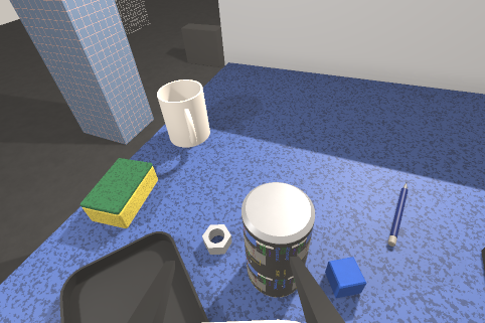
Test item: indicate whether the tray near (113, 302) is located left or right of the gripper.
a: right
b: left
b: left
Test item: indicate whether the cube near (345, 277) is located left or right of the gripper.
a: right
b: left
a: right
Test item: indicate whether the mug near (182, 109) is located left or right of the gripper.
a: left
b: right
a: left
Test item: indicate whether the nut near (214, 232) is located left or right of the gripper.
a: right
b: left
b: left
